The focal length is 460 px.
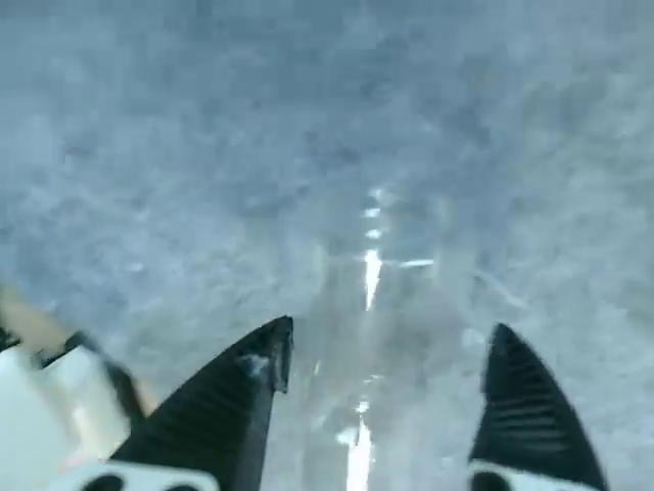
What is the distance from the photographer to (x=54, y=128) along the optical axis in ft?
0.457

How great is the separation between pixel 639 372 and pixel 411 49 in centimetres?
11.8

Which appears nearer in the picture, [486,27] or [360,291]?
[486,27]

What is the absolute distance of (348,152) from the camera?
0.127m

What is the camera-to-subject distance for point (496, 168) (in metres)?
0.122

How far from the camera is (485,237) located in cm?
13.1

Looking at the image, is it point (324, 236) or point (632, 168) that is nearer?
point (632, 168)

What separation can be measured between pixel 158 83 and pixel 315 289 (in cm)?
7.5

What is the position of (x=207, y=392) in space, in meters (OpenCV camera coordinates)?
(-0.027, 0.030, 0.095)

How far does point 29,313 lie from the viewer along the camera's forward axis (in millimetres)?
174

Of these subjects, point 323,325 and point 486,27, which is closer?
point 486,27

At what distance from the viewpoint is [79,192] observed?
0.148 m

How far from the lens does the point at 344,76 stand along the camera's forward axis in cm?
11.9

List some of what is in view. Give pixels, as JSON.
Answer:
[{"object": "clear bottle", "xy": [358, 408]}]

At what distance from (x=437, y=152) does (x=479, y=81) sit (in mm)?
20

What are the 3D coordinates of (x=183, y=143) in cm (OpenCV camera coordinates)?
(-4.5, -3.0, 13.5)

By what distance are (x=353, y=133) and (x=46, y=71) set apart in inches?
3.54

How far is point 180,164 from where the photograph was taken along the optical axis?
13.8 centimetres
